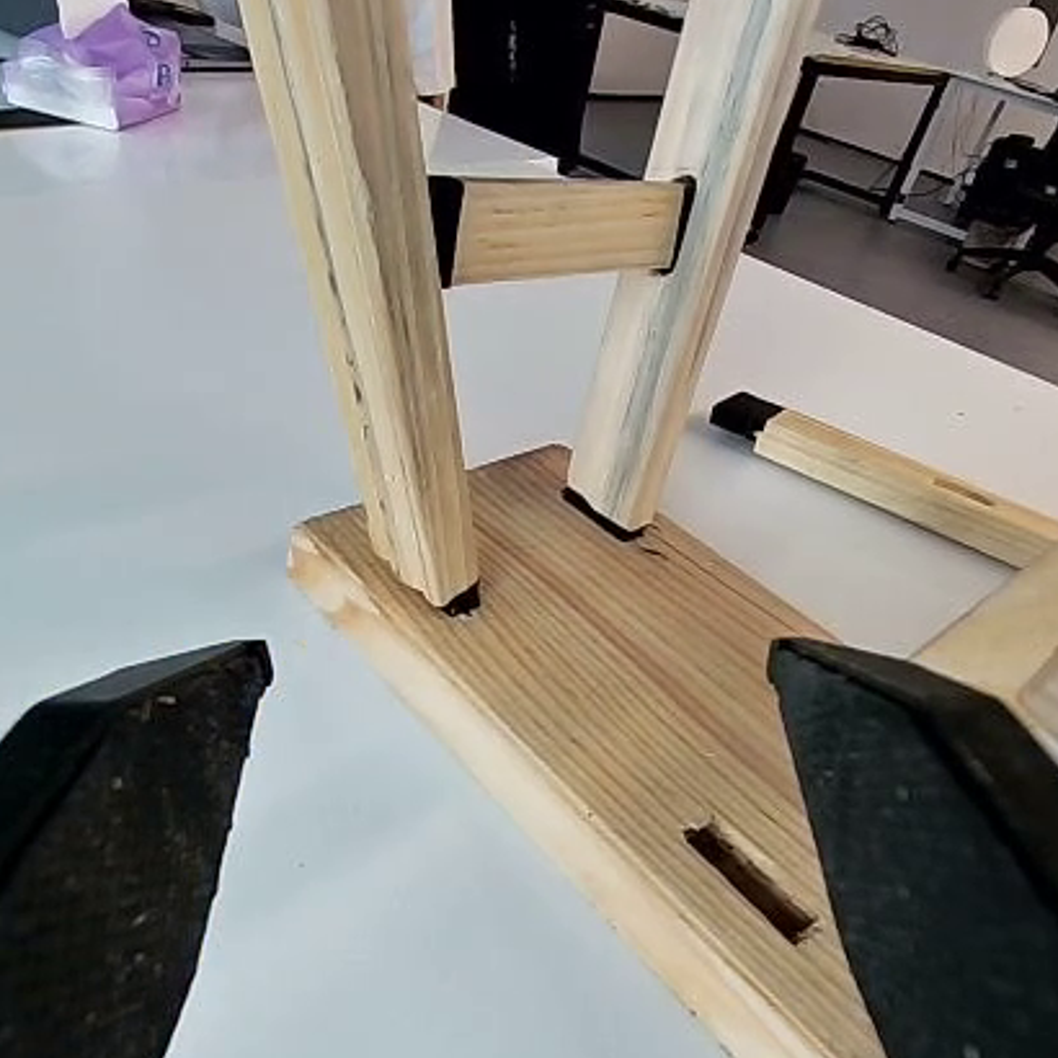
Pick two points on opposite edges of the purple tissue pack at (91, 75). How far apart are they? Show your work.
Real span ≈ 7.3 cm
Opposite edges: (91, 27), (91, 125)
Apparent span = 125 - 27 = 98 px
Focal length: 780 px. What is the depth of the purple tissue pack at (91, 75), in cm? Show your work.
Depth = focal length · real span / apparent span = 780 · 7.3 / 98 = 58.1 cm
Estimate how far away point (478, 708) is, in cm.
21.5
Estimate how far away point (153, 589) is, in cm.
26.4
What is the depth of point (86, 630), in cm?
24.5
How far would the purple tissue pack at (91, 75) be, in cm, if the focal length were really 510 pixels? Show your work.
Depth = focal length · real span / apparent span = 510 · 7.3 / 98 = 38.0 cm
